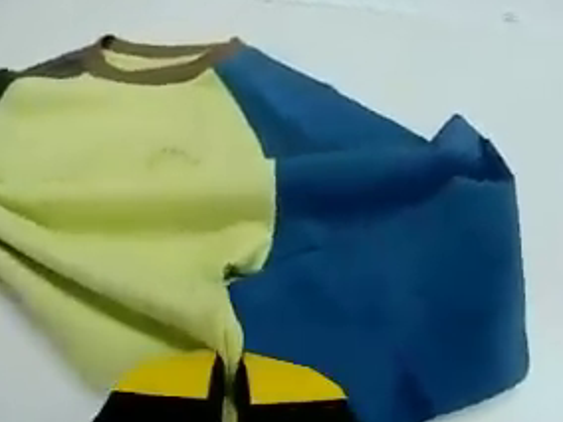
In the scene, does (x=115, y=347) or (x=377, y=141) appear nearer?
(x=115, y=347)

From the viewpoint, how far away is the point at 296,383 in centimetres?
9.7

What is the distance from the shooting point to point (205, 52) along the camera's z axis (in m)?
0.308

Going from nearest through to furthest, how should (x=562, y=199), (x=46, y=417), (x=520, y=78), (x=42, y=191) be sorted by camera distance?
(x=46, y=417) < (x=42, y=191) < (x=562, y=199) < (x=520, y=78)

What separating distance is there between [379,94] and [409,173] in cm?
9.1

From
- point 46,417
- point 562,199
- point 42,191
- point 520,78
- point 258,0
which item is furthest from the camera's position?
point 258,0

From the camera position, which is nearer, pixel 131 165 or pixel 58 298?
pixel 58 298

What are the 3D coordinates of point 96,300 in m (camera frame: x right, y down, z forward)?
(-0.083, 0.043, 0.174)

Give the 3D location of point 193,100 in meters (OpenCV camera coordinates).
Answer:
(-0.060, -0.076, 0.276)

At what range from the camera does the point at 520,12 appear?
0.348m

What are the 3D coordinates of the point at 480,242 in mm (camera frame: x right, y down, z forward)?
(96, 17, 186)

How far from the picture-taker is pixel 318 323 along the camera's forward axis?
0.184 metres

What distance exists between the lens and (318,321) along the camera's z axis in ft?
0.606

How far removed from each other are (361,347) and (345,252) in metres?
0.050

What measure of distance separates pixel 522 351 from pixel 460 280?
4.6cm

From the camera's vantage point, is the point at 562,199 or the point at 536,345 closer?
the point at 536,345

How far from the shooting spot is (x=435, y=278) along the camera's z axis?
18.6 cm

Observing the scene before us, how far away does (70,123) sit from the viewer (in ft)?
0.879

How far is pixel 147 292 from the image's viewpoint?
6.37 inches

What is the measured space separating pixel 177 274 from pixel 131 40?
0.262 metres

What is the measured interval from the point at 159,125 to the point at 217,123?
0.128 ft

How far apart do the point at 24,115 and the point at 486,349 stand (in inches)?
13.25

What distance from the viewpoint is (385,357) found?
16.7 cm
